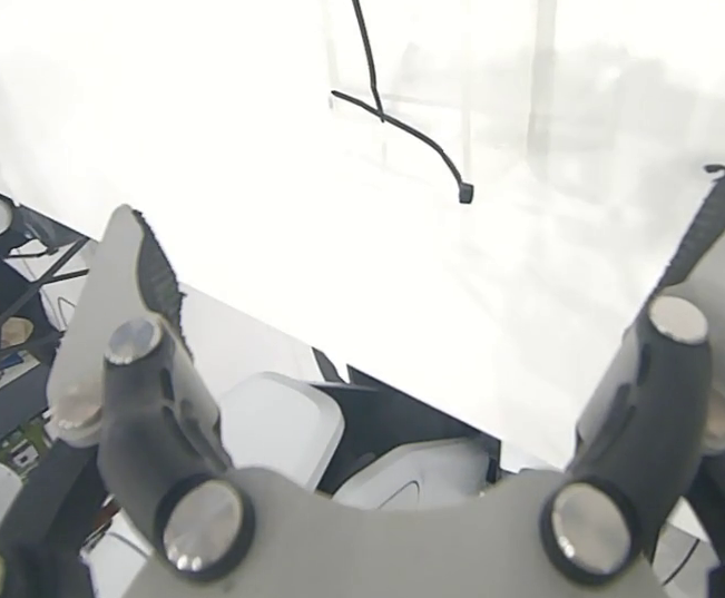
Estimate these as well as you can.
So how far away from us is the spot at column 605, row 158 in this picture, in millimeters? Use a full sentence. From the viewpoint of this photo, the spot at column 605, row 158 is 139 mm away.
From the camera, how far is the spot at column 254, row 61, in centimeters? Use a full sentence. The camera sees the spot at column 254, row 61 at a depth of 22.5 cm.
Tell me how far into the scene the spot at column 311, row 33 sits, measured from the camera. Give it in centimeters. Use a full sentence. From where the picture was taken, the spot at column 311, row 33 is about 19.1 cm away.
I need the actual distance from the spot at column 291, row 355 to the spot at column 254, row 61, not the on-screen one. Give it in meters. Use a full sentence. The 3D distance between the spot at column 291, row 355 and the spot at column 254, row 61 comes to 1.542 m.
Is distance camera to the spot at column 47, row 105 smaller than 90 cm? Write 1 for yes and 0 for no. 1
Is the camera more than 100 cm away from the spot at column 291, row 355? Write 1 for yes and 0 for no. 1
